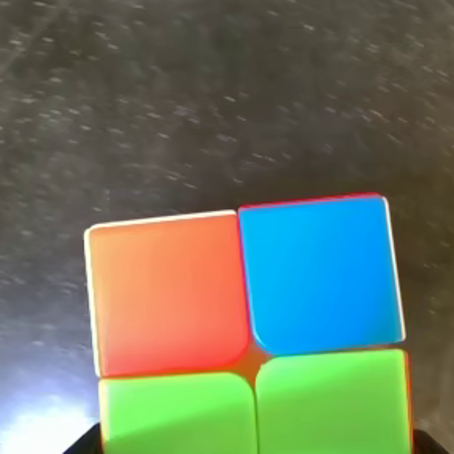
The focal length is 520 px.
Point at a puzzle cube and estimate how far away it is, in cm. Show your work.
Pixel: (316, 242)
Opposite edges: (311, 200), (330, 350)
Span in pixels = sqrt((330 - 311)^2 + (350 - 200)^2) = 151 px
Real span: about 2.4 cm
Depth = focal length * real span / span in pixels = 520 * 2.4 / 151 = 8.3 cm
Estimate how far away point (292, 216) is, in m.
0.08
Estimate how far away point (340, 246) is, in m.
0.08
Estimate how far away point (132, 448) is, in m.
0.08
